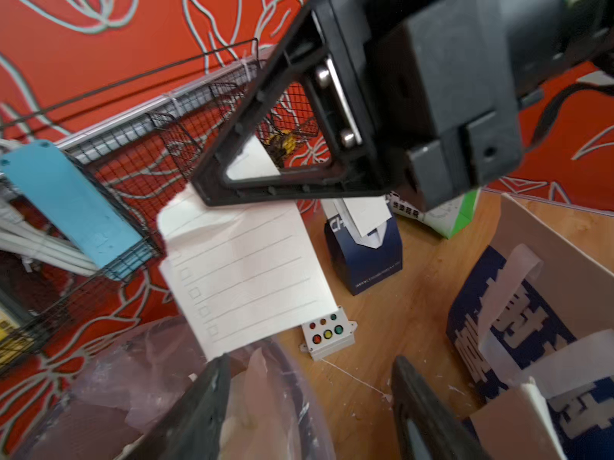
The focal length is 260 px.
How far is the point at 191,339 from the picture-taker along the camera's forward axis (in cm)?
24.7

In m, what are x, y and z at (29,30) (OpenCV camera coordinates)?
(-0.308, -0.208, 0.282)

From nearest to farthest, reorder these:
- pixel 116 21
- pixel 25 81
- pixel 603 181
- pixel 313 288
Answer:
pixel 313 288, pixel 25 81, pixel 116 21, pixel 603 181

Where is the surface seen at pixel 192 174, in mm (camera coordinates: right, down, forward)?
(-47, -22, 106)

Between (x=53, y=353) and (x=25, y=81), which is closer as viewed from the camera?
(x=25, y=81)

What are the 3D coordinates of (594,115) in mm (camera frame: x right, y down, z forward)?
(591, -222, 519)

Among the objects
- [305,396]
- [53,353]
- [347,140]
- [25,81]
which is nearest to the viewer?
[347,140]

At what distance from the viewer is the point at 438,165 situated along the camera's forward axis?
0.069 metres

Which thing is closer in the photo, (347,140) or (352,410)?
(347,140)

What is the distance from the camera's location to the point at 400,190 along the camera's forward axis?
3.58 inches

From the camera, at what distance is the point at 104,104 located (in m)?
0.349

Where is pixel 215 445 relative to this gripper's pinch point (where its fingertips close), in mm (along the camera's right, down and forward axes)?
(-31, 19, -10)

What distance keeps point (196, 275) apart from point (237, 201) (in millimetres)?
39

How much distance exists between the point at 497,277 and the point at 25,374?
2.152 feet

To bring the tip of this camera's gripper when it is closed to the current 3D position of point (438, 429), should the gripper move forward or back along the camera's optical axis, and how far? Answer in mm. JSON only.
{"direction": "back", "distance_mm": 32}

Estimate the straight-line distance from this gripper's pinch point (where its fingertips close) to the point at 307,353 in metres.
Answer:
0.414

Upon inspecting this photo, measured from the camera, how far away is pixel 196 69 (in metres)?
0.422

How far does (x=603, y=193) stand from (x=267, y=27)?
0.818m

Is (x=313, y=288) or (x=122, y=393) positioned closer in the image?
(x=313, y=288)

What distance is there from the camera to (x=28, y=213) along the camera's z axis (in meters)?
0.302

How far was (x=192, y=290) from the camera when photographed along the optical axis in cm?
12.1

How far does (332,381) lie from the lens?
436 mm

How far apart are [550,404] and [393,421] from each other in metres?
0.198

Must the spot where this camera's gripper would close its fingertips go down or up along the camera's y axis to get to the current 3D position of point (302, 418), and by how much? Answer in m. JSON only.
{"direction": "down", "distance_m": 0.067}

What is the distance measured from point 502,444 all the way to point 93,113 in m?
0.531

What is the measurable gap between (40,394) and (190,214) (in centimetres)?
51.9

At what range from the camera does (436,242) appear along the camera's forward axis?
1.916 ft
